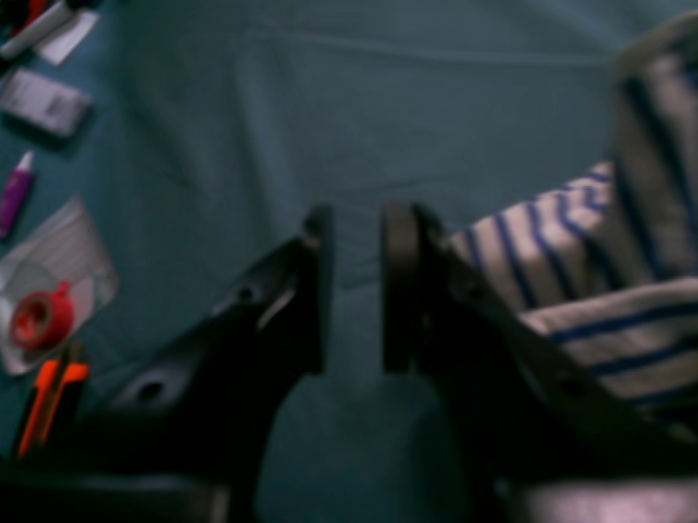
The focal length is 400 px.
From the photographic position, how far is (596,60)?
25.6 centimetres

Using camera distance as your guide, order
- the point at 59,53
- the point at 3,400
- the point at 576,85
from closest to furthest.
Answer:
the point at 576,85 < the point at 3,400 < the point at 59,53

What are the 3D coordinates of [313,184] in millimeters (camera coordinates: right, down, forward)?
(-26, -58, 303)

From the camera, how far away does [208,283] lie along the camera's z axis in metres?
0.307

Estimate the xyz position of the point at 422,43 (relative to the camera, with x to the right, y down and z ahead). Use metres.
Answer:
(0.059, -0.174, 0.312)

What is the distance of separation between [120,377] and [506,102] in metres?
0.349

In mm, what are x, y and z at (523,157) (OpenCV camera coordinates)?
(114, -68, 253)

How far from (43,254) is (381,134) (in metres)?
0.326

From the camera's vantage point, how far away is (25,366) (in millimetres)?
341

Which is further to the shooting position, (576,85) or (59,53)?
(59,53)

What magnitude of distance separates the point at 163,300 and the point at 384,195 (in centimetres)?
19.1

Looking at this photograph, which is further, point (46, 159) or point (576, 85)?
point (46, 159)

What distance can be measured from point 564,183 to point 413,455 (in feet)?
0.610

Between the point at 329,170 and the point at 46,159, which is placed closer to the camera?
the point at 329,170

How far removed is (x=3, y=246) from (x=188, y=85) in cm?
23.6

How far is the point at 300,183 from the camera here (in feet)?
1.009

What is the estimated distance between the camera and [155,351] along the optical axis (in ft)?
0.994

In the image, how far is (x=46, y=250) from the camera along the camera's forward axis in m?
0.377

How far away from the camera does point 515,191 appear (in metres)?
0.247

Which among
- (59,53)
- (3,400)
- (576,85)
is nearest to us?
(576,85)

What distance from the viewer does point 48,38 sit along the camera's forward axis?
0.485 meters

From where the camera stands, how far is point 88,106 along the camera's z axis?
420 mm

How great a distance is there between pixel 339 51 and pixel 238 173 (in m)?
0.136
